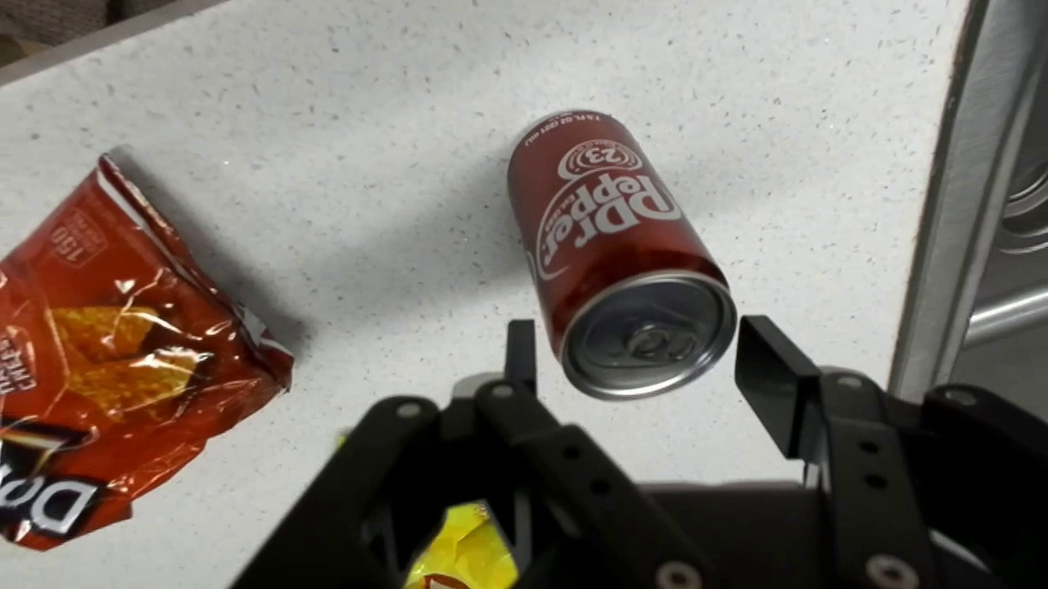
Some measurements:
the can breadth: 5.1cm
distance camera to the can: 16.7cm
